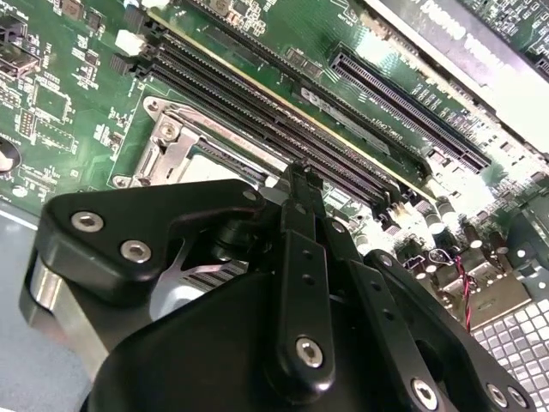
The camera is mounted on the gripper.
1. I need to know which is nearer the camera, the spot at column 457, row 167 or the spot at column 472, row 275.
the spot at column 457, row 167
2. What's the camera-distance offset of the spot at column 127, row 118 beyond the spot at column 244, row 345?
10.3 cm
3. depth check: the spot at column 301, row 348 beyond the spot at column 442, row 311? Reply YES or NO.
NO
